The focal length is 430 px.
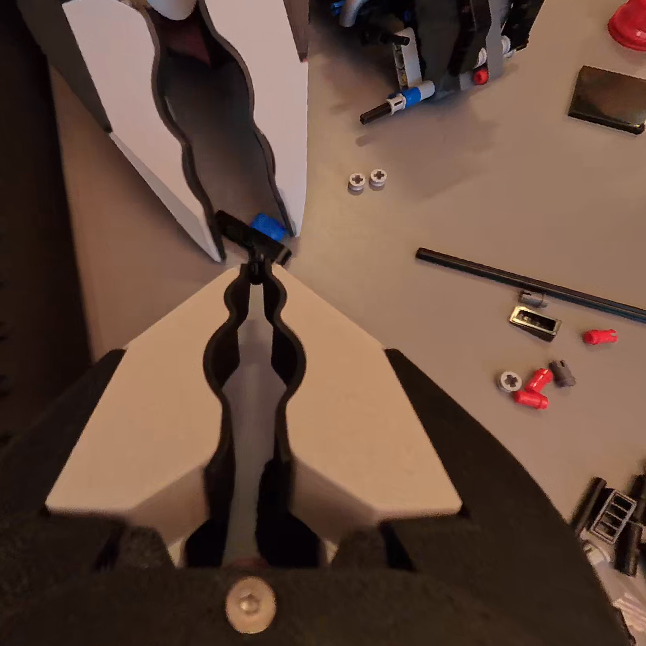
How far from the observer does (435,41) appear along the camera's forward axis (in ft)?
0.653

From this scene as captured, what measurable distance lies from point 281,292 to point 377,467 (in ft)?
0.185

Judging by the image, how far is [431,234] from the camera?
0.201 metres

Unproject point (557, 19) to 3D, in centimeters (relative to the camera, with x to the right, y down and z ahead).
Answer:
(12.4, -16.5, 25.1)

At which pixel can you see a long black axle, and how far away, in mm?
(541, 287), 192 mm

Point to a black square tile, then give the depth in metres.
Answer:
[610, 98], 0.231 metres

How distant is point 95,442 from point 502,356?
159 mm

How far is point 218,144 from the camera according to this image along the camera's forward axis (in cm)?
20.8

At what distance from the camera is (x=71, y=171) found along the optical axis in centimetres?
19.5

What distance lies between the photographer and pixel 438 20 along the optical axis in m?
0.192

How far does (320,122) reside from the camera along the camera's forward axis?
217 mm

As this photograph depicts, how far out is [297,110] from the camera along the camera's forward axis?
0.510 feet

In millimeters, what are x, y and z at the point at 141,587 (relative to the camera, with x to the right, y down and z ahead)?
(-22, 31, 49)

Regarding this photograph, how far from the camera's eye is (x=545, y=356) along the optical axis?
18.7 cm

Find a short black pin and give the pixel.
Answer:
(256, 266)
